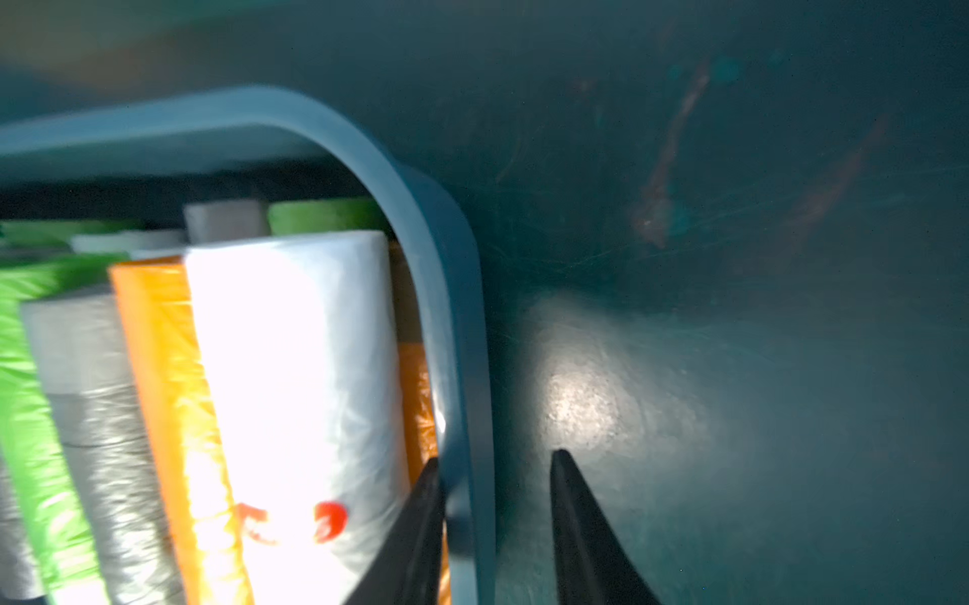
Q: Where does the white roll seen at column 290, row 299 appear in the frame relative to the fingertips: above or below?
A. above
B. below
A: A. above
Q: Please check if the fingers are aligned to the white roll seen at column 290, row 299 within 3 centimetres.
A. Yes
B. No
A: B. No
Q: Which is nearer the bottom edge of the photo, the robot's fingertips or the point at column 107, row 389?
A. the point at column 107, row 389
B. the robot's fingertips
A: B. the robot's fingertips
